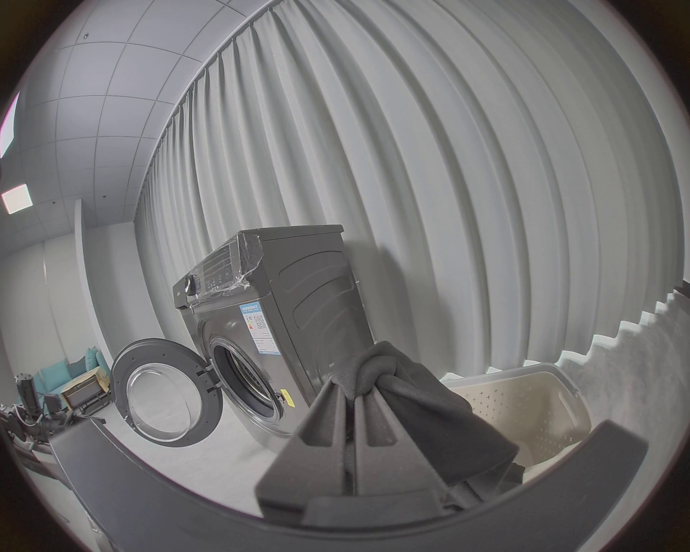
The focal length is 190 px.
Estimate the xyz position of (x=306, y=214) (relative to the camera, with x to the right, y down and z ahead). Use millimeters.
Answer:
(-183, -294, 856)

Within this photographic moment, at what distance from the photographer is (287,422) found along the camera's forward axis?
0.434m

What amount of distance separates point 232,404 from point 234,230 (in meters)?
1.007

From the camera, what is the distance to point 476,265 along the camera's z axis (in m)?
0.613

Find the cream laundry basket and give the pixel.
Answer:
[531,409]

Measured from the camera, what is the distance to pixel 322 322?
0.448 meters

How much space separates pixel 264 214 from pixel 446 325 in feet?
3.466

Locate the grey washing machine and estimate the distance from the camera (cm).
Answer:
[281,302], 35.2 cm

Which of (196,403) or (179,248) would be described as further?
(179,248)

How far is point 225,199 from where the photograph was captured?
107.1cm

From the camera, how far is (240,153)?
961 millimetres

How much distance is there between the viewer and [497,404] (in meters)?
0.362

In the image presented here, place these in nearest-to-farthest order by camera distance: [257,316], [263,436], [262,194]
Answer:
1. [257,316]
2. [263,436]
3. [262,194]

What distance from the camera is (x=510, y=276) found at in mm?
564

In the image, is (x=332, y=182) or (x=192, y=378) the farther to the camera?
(x=332, y=182)

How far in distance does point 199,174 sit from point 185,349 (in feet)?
4.325

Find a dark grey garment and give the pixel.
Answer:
(424, 416)

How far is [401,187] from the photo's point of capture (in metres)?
0.689

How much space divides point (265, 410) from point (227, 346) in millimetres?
306

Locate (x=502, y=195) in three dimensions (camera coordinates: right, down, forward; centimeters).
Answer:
(55.2, -28.1, 50.5)
